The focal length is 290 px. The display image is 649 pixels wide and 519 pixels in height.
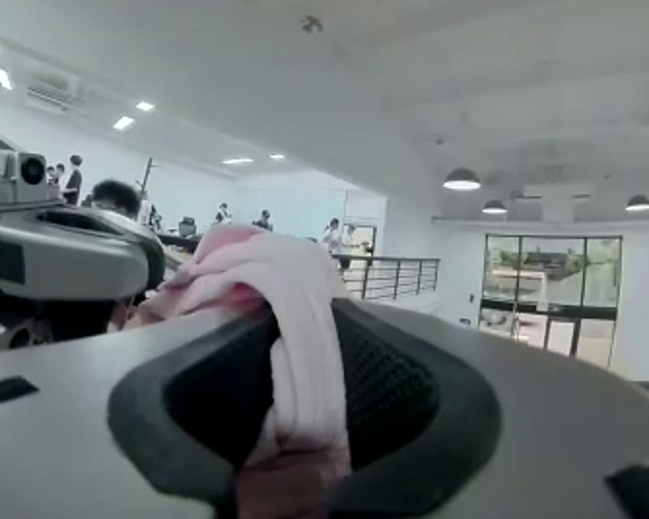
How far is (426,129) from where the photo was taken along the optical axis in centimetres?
463.9

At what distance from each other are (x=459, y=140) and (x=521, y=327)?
4442 millimetres

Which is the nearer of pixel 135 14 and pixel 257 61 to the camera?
pixel 135 14

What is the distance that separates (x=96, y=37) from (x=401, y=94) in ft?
13.024

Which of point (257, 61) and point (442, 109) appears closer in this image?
point (257, 61)

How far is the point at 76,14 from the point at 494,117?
5404mm

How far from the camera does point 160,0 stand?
1.678 metres

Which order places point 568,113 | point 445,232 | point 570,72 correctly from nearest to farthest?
point 570,72
point 568,113
point 445,232

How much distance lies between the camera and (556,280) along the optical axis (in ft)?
18.089

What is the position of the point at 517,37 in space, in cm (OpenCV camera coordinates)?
(218.8, -220.3, 220.8)

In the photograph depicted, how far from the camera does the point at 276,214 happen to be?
589.2 cm

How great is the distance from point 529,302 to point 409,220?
3.376 meters

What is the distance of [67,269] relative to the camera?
0.360ft

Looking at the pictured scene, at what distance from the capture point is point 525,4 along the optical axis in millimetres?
1739

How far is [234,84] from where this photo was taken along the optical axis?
252.7cm

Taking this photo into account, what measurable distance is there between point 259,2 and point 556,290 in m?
7.425

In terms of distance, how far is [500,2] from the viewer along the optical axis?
180.1 cm

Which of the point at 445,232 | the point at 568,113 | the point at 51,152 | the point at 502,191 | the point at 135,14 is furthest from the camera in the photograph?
the point at 445,232

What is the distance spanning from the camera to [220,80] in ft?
7.928

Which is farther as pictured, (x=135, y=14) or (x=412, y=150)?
(x=412, y=150)

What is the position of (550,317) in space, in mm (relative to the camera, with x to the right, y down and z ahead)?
(4818, 1564, 5747)

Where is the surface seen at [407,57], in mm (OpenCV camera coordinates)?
(1088, -2443, 2969)

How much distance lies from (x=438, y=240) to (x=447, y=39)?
16.402ft
